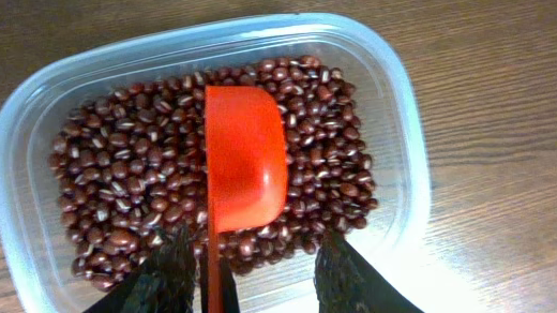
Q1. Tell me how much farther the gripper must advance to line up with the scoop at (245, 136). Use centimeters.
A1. 5.6 cm

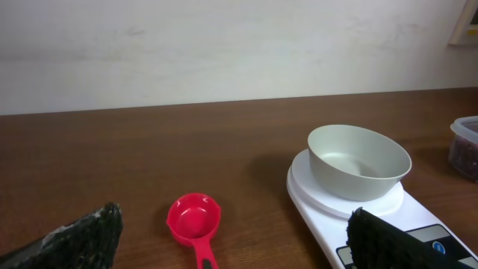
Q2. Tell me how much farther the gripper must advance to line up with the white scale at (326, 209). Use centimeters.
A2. 14.7 cm

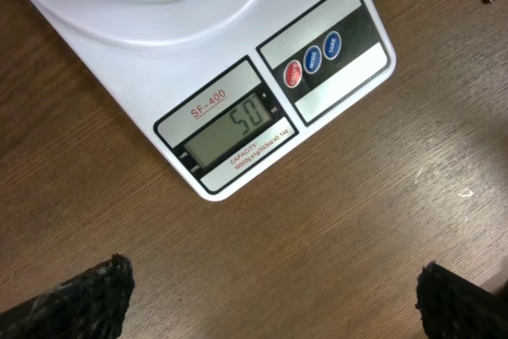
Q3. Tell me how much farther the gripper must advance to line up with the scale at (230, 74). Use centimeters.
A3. 10.9 cm

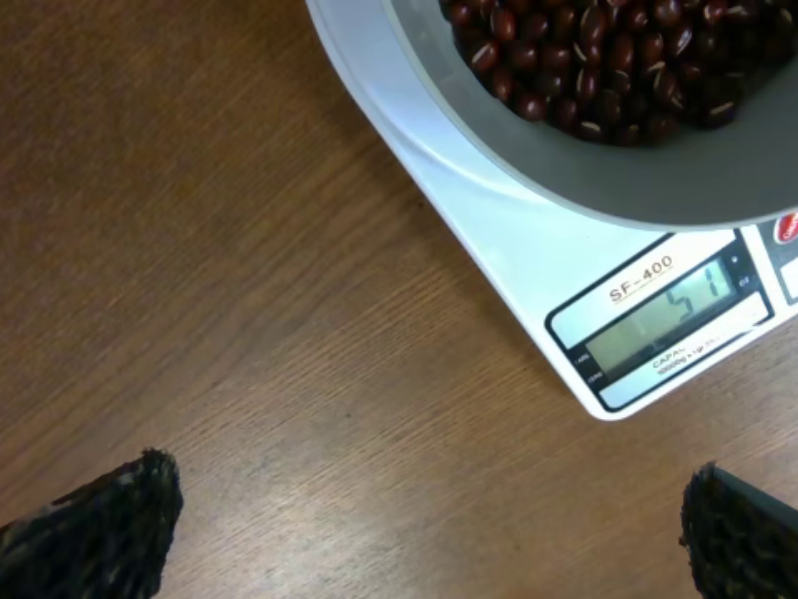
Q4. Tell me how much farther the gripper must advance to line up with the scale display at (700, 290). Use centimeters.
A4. 9.4 cm

